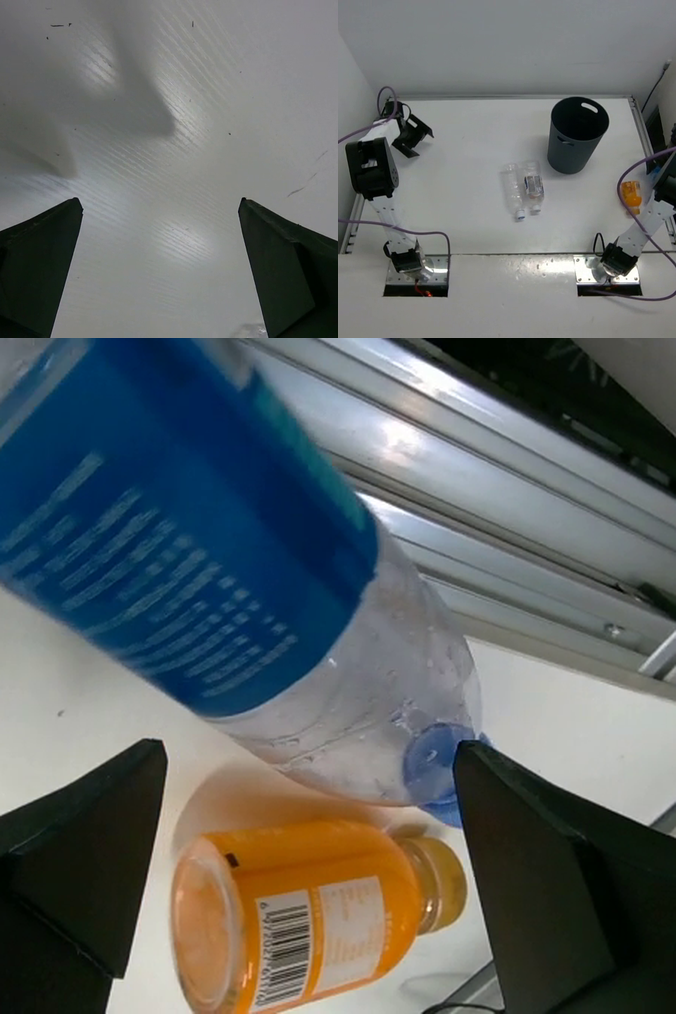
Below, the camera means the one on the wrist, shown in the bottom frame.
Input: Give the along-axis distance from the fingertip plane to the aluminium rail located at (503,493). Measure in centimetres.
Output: Roughly 9.2 centimetres.
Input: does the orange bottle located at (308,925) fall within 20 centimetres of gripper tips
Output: Yes.
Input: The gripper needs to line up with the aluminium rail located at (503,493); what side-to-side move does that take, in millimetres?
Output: 67 millimetres right.
